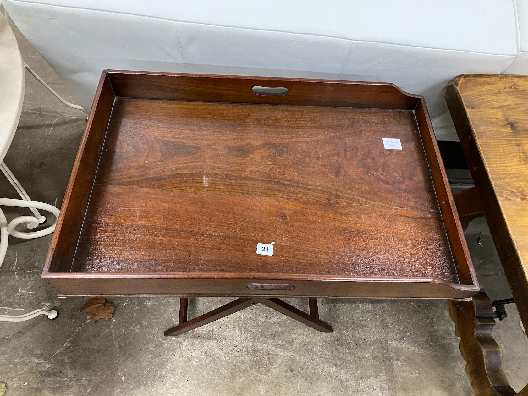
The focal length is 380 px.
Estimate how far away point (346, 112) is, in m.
0.903
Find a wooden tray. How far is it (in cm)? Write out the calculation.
Pixel: (254, 191)
Edges: (67, 188), (451, 200)
Size in the image = sqrt((451 - 67)^2 + (200 - 188)^2) = 384 px
Physical size: about 79.4 cm
Distance from the camera = focal length * physical size / size in the image = 380 * 79.4 / 384 = 78.6 cm
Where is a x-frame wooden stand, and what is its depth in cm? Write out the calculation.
Pixel: (245, 305)
Edges: (166, 330), (318, 311)
Size in the image = sqrt((318 - 166)^2 + (330 - 311)^2) = 153 px
Physical size: about 39.8 cm
Distance from the camera = focal length * physical size / size in the image = 380 * 39.8 / 153 = 98.8 cm
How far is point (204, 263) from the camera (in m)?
0.708
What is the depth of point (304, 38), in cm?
84.0
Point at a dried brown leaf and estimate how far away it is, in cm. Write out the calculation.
Pixel: (97, 309)
Edges: (81, 306), (113, 311)
Size in the image = sqrt((113 - 81)^2 + (311 - 306)^2) = 32 px
Physical size: about 8.9 cm
Distance from the camera = focal length * physical size / size in the image = 380 * 8.9 / 32 = 105.7 cm
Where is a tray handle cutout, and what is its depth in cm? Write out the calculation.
Pixel: (270, 286)
Edges: (245, 285), (294, 287)
Size in the image = sqrt((294 - 245)^2 + (287 - 285)^2) = 49 px
Physical size: about 8.8 cm
Distance from the camera = focal length * physical size / size in the image = 380 * 8.8 / 49 = 68.2 cm
